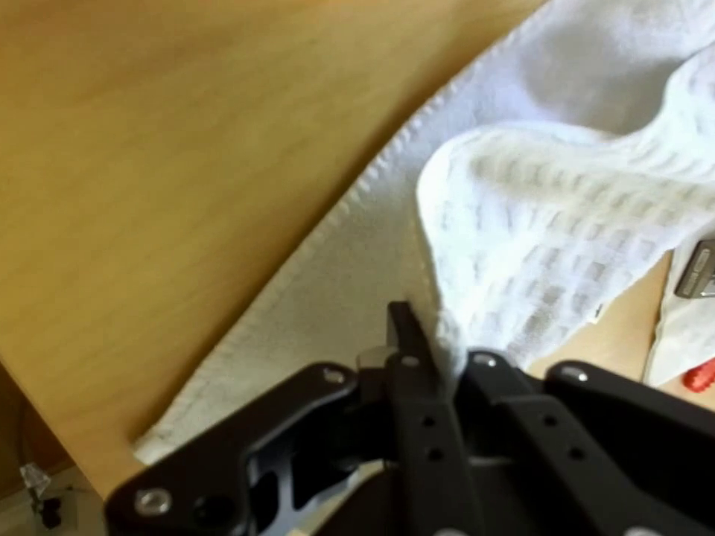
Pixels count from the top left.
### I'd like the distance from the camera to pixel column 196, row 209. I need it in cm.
18.8 cm

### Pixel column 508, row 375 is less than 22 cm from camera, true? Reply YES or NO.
YES

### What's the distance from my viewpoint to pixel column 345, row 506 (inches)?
3.5 in

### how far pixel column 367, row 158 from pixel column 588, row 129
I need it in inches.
3.7 in

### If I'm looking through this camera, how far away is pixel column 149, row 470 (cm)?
9.0 cm

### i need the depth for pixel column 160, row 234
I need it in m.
0.186 m

